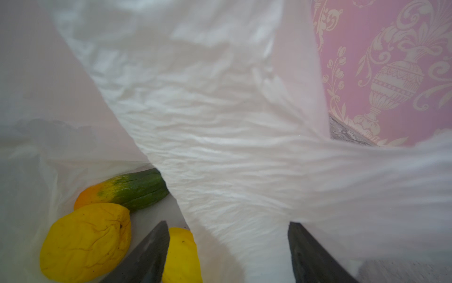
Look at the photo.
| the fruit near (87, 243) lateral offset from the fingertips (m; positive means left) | +0.134 |
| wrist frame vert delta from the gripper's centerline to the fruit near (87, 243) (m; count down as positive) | +0.063 |
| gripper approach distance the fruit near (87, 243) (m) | 0.030 |
